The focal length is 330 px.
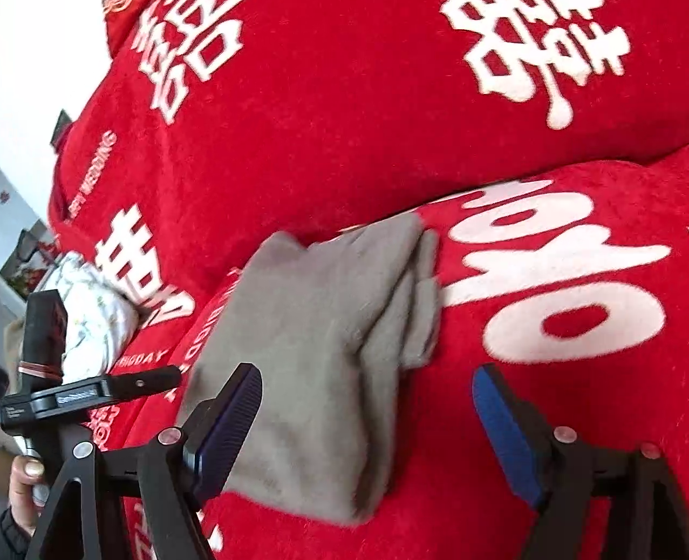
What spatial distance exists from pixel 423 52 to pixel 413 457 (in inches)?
13.51

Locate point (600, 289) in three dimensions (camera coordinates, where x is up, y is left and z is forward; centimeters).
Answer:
(-0.6, -16.8, 17.2)

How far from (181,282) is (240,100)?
399mm

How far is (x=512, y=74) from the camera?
9.48 inches

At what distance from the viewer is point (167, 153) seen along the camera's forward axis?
469 mm

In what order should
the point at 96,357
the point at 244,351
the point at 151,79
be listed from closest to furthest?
the point at 244,351 → the point at 151,79 → the point at 96,357

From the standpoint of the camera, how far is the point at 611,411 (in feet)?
0.387

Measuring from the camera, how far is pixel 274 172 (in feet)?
1.290

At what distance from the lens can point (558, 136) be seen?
259 millimetres

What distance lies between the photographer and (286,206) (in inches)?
16.41

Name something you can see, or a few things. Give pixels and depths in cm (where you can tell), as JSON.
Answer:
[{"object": "white wall", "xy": [8, 48]}, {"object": "floral cloth", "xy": [89, 302], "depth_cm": 66.6}, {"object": "garment", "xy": [321, 345]}]

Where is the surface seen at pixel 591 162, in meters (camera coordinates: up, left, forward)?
(0.129, -0.266, 0.270)

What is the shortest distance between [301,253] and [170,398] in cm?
26.9

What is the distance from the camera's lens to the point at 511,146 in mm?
287

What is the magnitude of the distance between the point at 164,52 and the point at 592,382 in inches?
24.78

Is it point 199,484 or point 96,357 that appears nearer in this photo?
point 199,484

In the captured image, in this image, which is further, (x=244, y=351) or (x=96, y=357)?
(x=96, y=357)

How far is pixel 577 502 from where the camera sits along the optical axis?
0.044 metres
